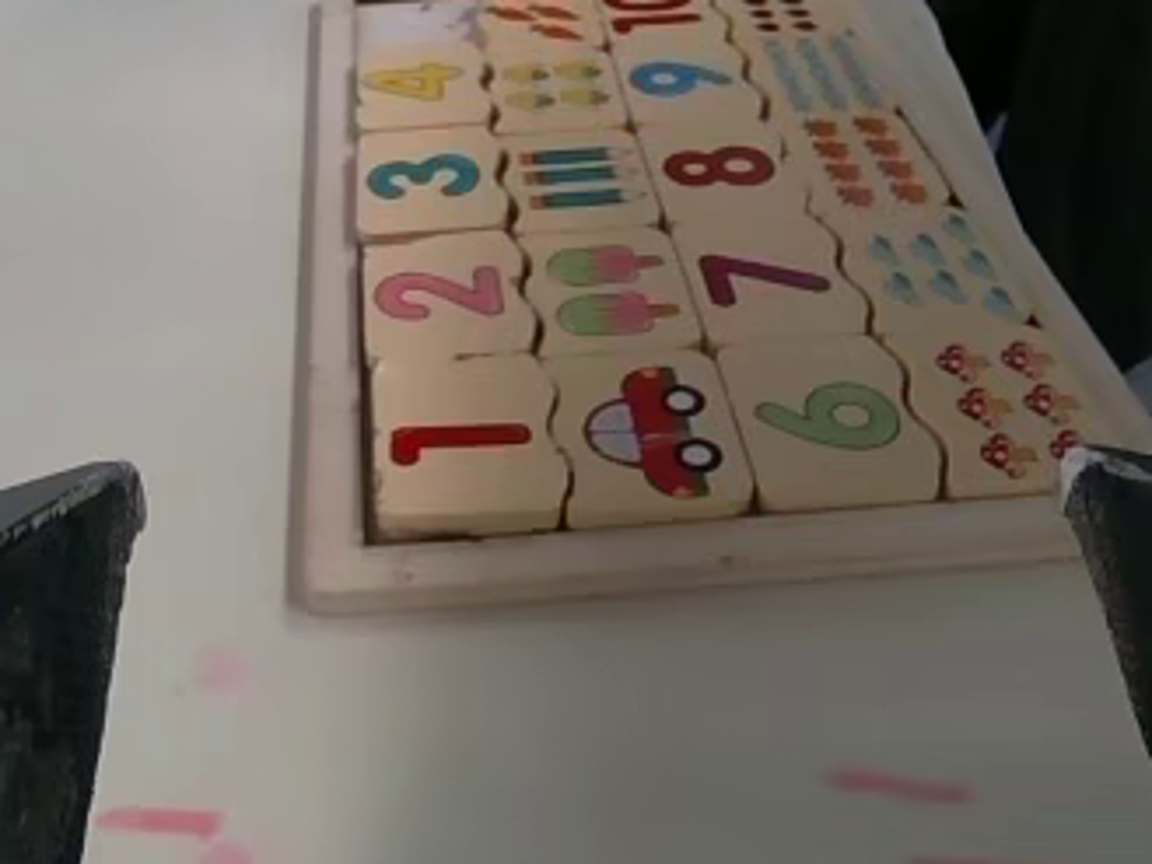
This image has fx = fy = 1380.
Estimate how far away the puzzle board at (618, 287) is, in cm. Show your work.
Physical span ≈ 13.0 cm
Opposite edges: (307, 302), (1042, 267)
Span in pixels = √((1042 − 307)² + (302 − 267)²) = 736 px
Distance from the camera = focal length × physical span ÷ span in pixels = 1380 × 13.0 ÷ 736 = 24.4 cm
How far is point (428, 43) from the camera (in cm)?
31.4
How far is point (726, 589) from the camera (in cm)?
19.1
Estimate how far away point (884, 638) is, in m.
0.185
